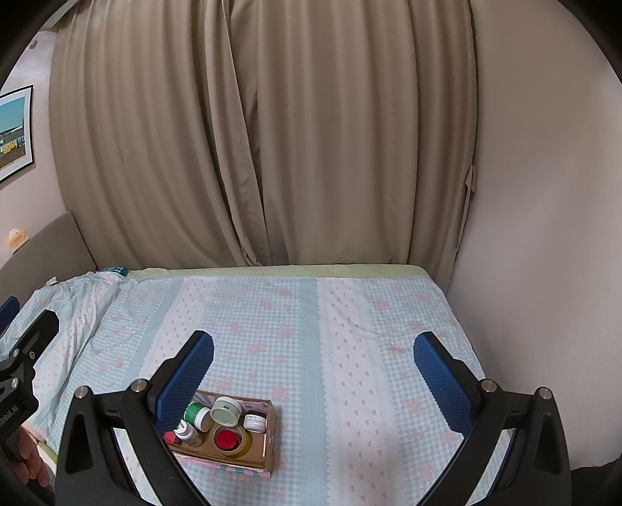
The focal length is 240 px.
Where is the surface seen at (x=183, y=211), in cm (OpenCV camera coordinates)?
(-54.3, -23.4, 89.5)

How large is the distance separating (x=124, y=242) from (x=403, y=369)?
1363mm

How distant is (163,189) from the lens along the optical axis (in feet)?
2.708

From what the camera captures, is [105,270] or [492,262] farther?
[105,270]

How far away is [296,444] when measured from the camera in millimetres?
444

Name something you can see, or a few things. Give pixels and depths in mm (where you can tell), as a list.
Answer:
- checked blue bedsheet (350, 350): 661 mm
- box (270, 436): 422 mm
- wall (544, 273)

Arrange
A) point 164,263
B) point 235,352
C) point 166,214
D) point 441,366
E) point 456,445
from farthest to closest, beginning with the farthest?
point 164,263, point 166,214, point 235,352, point 456,445, point 441,366

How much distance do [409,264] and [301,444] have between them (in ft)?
2.930

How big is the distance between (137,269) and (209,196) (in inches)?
26.74

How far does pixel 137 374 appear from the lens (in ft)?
1.828

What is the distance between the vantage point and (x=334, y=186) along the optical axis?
0.841 m

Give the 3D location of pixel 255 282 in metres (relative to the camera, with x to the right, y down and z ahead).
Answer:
(-0.217, 0.062, 0.915)

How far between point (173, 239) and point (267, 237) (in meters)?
0.453

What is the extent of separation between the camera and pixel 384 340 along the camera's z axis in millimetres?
681

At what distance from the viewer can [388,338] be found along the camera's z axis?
2.242 feet

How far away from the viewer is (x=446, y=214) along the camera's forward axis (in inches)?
35.14

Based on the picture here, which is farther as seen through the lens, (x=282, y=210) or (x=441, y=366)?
(x=282, y=210)

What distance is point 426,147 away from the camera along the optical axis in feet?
2.489
